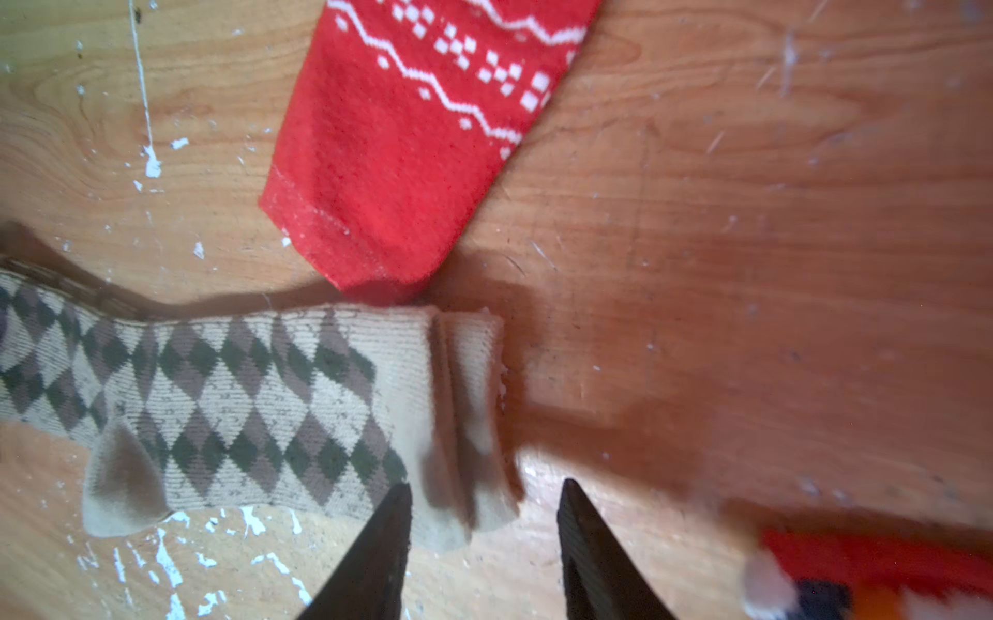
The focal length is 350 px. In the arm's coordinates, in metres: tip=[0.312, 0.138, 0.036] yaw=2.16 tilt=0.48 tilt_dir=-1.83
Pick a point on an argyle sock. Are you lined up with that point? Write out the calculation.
Argyle sock: at (295, 409)
Spot straight below the gripper: (505, 468)
Error right in the picture ≈ -0.087 m
Error up in the picture ≈ 0.007 m
Picture right, in the arm's axes = (cos(yaw), sin(yaw)) = (cos(2.16), sin(2.16)) = (-0.556, 0.831)
Picture up, in the arm's axes = (-sin(yaw), cos(yaw)) = (-0.831, -0.556)
Move = error right × picture right + error up × picture up = -0.087 × (-0.556, 0.831) + 0.007 × (-0.831, -0.556) = (0.043, -0.076) m
New position = tip + move = (0.312, 0.138) + (0.043, -0.076) = (0.355, 0.062) m
Distance to move = √(0.043² + (-0.076)²) = 0.087 m
Lined up (within 0.02 m)? 0.087 ≥ 0.02, so no
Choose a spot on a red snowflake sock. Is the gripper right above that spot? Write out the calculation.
Red snowflake sock: at (425, 84)
Spot straight below the gripper: (505, 468)
Error right in the picture ≈ -0.026 m
Error up in the picture ≈ 0.111 m
Picture right, in the arm's axes = (cos(yaw), sin(yaw)) = (cos(2.16), sin(2.16)) = (-0.556, 0.831)
Picture up, in the arm's axes = (-sin(yaw), cos(yaw)) = (-0.831, -0.556)
Move = error right × picture right + error up × picture up = -0.026 × (-0.556, 0.831) + 0.111 × (-0.831, -0.556) = (-0.078, -0.083) m
New position = tip + move = (0.312, 0.138) + (-0.078, -0.083) = (0.234, 0.055) m
Distance to move = √((-0.078)² + (-0.083)²) = 0.114 m
Lined up (within 0.02 m)? 0.114 ≥ 0.02, so no
